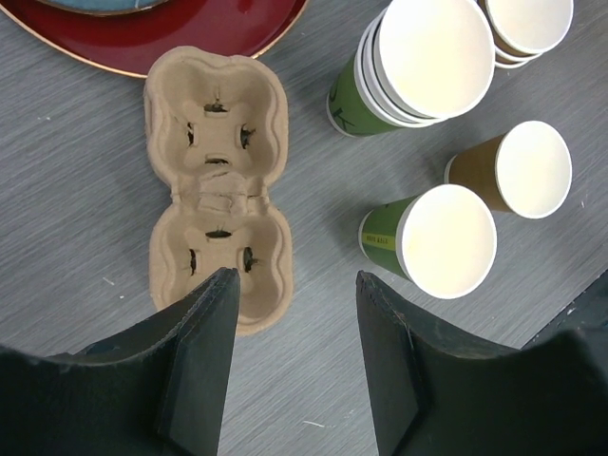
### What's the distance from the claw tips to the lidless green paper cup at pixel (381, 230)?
Distance from the claw tips to the lidless green paper cup at pixel (381, 230) is estimated at 7.4 inches.

